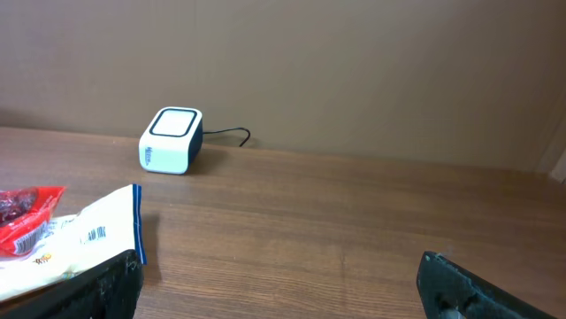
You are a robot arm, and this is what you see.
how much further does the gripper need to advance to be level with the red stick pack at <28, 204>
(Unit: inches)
around 7.5 in

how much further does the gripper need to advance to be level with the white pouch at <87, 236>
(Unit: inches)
around 6.4 in

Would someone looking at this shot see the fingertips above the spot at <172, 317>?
yes

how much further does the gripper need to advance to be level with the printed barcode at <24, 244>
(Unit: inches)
around 5.7 in

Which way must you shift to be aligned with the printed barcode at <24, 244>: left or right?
left

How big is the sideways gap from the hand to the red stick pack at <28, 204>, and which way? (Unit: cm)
left 27.9 cm

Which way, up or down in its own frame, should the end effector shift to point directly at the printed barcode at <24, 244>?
down

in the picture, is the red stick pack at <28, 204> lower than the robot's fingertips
no

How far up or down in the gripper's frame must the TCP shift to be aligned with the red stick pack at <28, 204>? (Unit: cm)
down 10.5 cm

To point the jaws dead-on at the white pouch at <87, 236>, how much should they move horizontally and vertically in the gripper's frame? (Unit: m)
left 0.202 m; down 0.125 m

